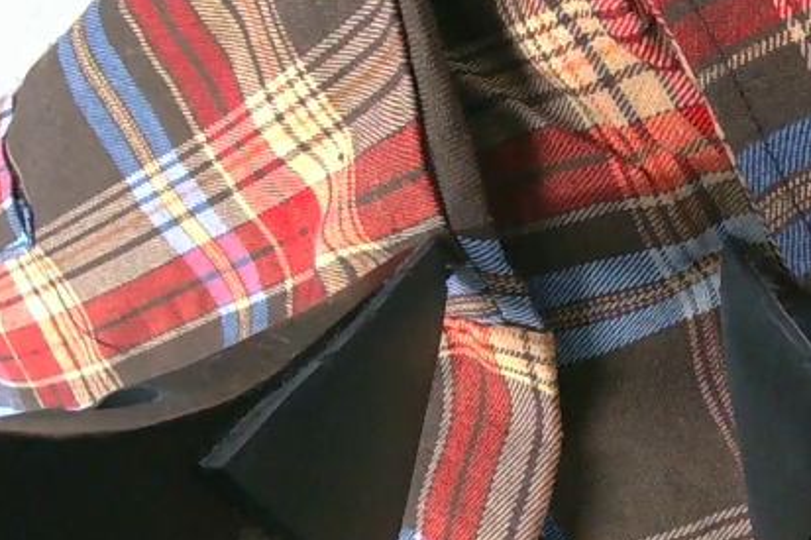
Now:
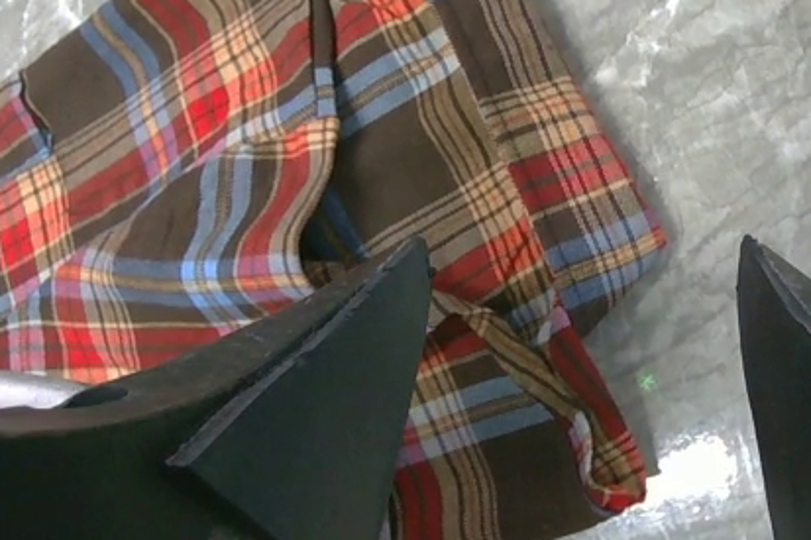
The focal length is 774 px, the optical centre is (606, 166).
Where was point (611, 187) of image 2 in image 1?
out of view
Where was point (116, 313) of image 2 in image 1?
hidden
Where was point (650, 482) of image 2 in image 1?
out of view
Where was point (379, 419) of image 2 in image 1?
on the gripper
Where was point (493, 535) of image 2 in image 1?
out of view
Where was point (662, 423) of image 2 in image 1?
out of view
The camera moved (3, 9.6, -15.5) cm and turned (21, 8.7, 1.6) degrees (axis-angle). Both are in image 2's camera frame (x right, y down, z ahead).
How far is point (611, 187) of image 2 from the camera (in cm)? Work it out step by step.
Same point in image 1: out of view, so can't triangulate
Depth by eye ~ 26.4 cm
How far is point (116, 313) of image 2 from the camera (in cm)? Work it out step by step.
Same point in image 1: hidden, so can't triangulate
Depth by eye ~ 31.7 cm
